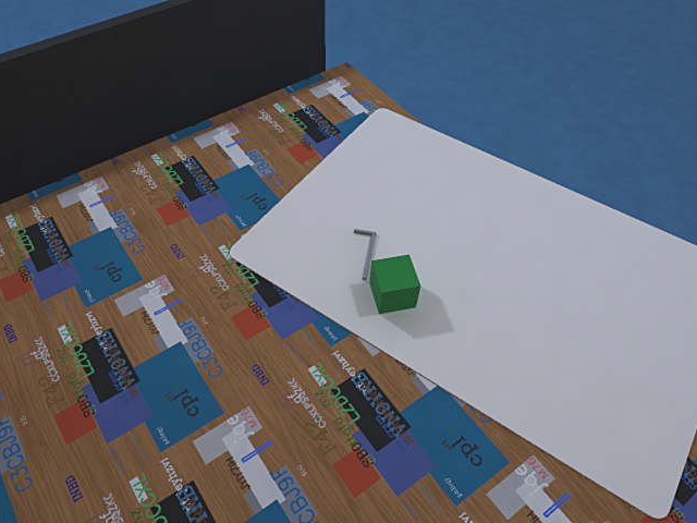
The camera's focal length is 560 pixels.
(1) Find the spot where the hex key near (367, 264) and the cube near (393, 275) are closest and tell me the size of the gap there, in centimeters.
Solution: About 0.5 centimetres
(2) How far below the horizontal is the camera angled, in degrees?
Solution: About 53 degrees
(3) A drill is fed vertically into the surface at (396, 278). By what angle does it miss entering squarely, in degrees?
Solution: About 0 degrees
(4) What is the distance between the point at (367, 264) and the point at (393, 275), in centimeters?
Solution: About 6.7 centimetres
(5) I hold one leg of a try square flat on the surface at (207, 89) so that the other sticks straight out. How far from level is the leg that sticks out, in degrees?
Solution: About 0 degrees
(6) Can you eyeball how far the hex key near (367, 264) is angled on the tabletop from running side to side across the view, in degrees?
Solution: About 79 degrees
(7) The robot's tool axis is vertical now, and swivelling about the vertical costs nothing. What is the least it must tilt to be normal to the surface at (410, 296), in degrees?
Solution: About 90 degrees
